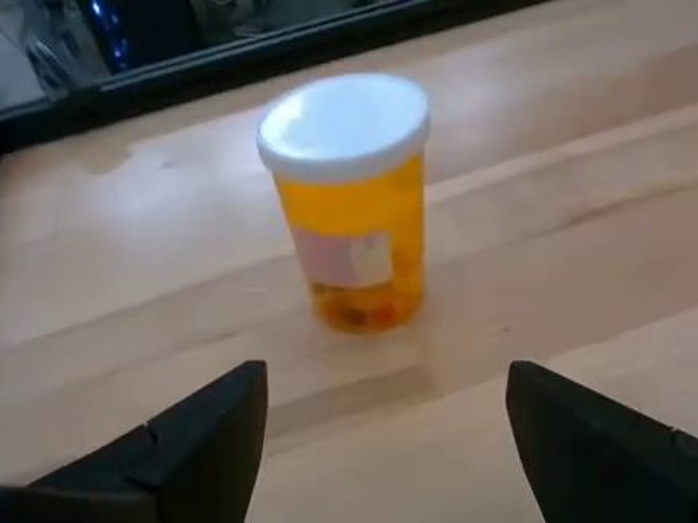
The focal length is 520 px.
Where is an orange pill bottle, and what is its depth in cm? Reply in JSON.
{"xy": [345, 128], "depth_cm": 13.2}
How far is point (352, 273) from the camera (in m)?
0.15
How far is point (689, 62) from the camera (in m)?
0.29
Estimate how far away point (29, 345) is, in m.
0.18
